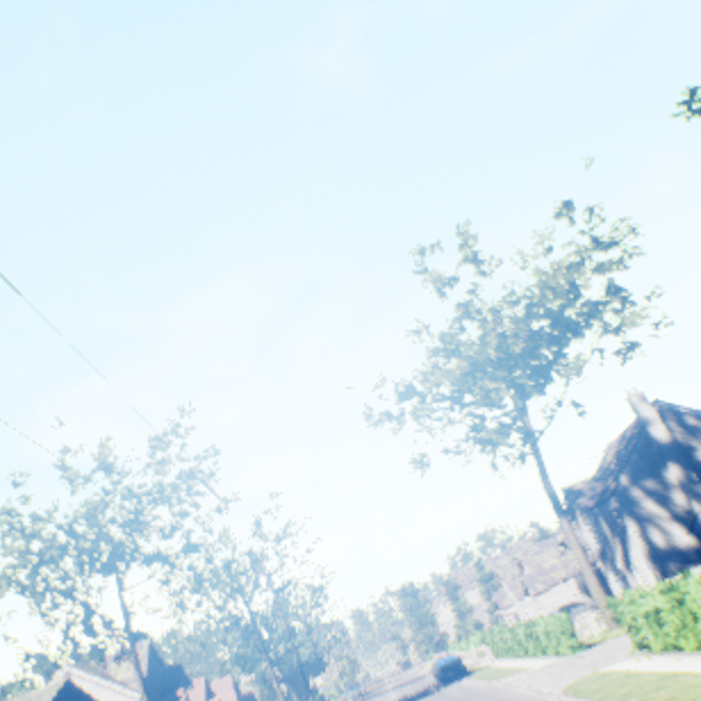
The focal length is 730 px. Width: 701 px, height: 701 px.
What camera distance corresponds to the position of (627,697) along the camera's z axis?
16642 mm

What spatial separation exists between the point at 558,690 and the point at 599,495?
99.2 feet

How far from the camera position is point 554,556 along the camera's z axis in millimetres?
74867

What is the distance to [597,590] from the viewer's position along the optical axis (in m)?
38.5

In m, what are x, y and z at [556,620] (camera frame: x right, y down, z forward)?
(9.11, 12.38, 33.28)

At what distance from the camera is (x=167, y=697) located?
57.3m

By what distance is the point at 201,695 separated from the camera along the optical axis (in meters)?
69.3

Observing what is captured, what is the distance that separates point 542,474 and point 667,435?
1210cm

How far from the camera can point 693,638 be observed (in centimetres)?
1993

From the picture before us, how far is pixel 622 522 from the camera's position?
2044 inches

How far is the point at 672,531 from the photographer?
46735 mm

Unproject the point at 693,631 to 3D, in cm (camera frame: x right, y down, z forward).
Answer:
(866, 733, 1925)

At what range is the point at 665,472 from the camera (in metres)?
48.2

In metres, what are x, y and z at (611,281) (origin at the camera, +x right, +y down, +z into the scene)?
(15.38, -3.90, 46.50)
